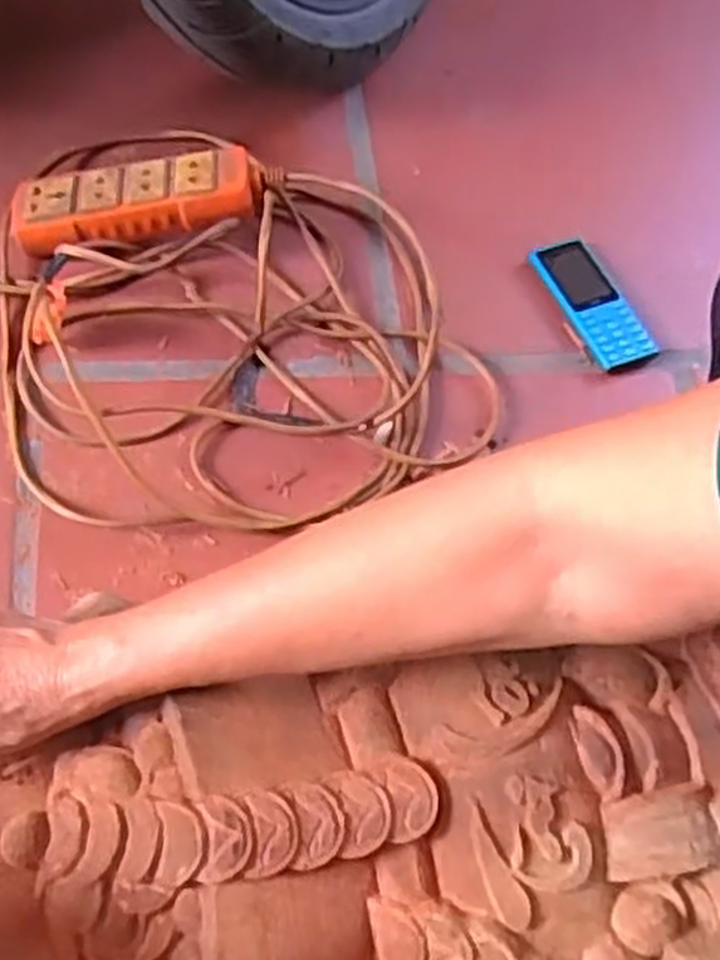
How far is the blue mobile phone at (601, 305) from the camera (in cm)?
77.8
